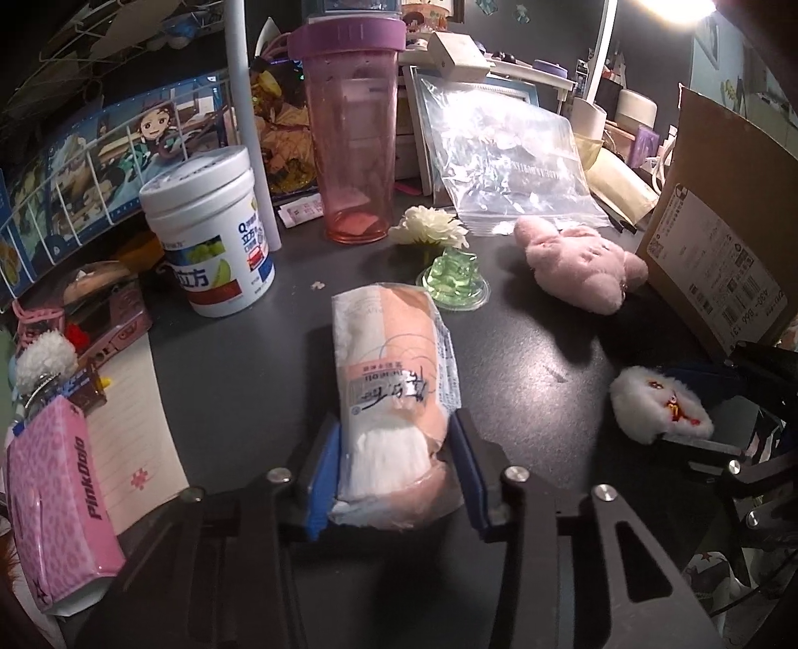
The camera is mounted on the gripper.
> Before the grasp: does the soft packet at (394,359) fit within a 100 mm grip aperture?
Yes.
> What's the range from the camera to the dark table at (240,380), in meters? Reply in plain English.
Looking through the camera, the dark table at (240,380) is about 0.146 m away.
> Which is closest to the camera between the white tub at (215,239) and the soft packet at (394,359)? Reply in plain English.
Comparing how far the white tub at (215,239) and the soft packet at (394,359) are from the camera, the nearer is the soft packet.
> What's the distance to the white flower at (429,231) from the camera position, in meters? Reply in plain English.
The white flower at (429,231) appears at a camera distance of 0.182 m.
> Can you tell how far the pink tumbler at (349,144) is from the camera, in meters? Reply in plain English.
From the lens, the pink tumbler at (349,144) is about 0.169 m away.
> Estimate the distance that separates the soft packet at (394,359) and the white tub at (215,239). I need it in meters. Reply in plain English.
Taking depth into account, the soft packet at (394,359) and the white tub at (215,239) are 0.117 m apart.
